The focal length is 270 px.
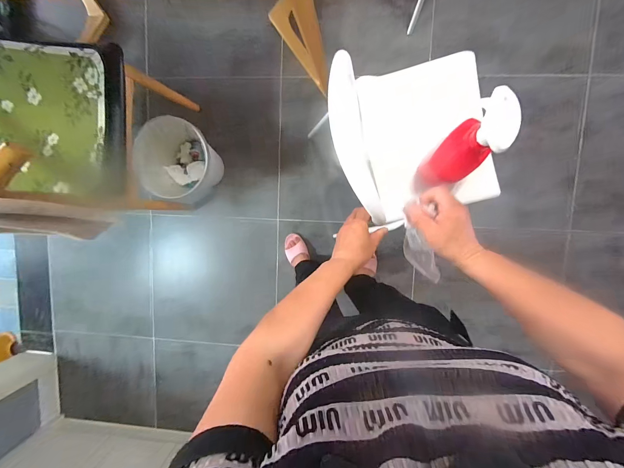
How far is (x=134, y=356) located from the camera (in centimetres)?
126.1

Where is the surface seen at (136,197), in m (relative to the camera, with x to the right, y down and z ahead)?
(-0.614, -0.128, 0.936)

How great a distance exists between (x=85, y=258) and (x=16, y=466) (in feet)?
2.937

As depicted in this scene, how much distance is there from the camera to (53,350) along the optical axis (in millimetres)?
1314

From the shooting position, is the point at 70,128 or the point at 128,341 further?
the point at 128,341

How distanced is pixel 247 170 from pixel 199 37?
53.8cm

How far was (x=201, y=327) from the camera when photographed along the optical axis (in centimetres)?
120.5

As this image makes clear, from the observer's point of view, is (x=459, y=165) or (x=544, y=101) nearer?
(x=459, y=165)

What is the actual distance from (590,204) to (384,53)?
3.793 feet

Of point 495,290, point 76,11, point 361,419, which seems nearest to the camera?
point 361,419

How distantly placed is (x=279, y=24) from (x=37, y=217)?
100.3 cm

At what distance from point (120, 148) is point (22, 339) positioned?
4.414ft

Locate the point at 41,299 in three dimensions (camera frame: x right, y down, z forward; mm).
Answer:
(-1312, 316, 1298)

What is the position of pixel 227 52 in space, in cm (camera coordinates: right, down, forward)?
(-34.0, -72.9, 107.8)

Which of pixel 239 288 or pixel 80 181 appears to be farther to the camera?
pixel 239 288

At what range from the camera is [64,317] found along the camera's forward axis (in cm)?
133.4

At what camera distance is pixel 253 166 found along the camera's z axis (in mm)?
1138

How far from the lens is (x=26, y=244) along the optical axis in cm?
117.5

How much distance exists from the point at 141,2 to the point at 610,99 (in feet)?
6.243

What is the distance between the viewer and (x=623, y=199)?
1140 mm

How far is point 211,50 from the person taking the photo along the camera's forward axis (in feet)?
3.516

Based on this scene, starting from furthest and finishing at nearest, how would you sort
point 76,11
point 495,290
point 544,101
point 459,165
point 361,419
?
point 76,11
point 544,101
point 459,165
point 495,290
point 361,419

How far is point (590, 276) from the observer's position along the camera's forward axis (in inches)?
45.48
